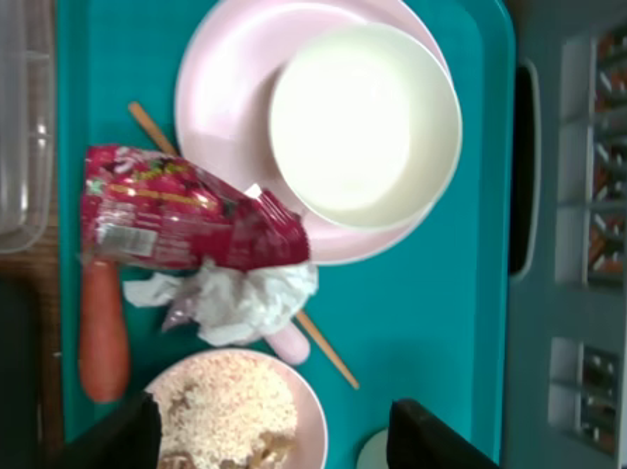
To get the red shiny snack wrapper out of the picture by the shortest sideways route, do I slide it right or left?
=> left
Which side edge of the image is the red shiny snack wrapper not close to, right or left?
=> right
